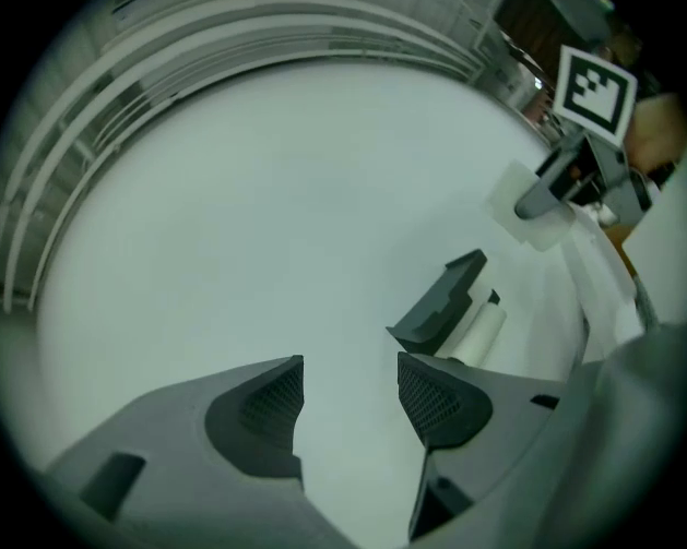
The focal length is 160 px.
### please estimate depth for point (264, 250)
About 25.1 cm

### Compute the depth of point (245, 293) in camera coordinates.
About 23.1 cm

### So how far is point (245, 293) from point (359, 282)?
About 17.9 cm

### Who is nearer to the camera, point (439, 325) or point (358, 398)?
Point (439, 325)

